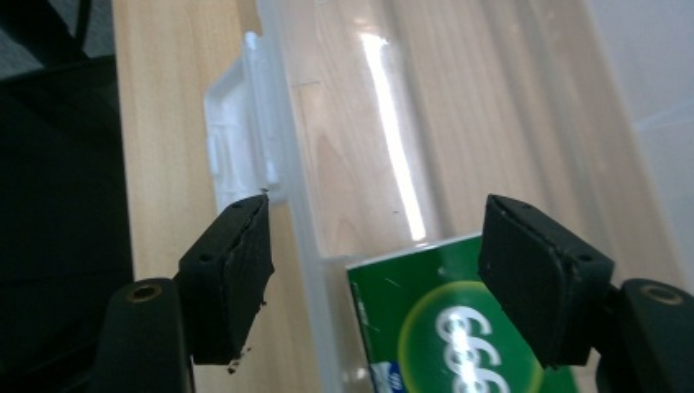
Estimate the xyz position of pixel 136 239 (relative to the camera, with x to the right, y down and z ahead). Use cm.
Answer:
(-12.8, 2.7, 21.7)

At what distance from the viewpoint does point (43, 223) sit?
23.1 cm

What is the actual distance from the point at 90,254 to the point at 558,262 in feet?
0.903

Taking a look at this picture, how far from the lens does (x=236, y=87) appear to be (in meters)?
0.173

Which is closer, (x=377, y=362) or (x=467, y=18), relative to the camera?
(x=377, y=362)

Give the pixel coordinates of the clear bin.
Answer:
(491, 123)

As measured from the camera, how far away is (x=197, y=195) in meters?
0.223

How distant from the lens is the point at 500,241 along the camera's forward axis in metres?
0.090

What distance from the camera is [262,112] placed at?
128 millimetres

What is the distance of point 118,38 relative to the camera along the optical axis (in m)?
0.244

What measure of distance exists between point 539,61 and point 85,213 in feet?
1.080

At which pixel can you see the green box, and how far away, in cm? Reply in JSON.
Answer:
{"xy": [446, 326], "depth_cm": 13.4}

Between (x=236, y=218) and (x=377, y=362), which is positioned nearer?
(x=236, y=218)

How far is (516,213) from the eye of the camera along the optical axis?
0.084 meters

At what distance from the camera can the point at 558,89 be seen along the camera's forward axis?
9.52 inches

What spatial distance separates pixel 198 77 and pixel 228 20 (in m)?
0.047

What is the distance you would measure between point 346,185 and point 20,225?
8.28 inches

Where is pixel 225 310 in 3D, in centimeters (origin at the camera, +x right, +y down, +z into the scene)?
(-2.3, 2.2, 6.7)

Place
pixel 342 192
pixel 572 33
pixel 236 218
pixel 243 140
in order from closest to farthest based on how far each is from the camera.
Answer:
1. pixel 236 218
2. pixel 243 140
3. pixel 342 192
4. pixel 572 33
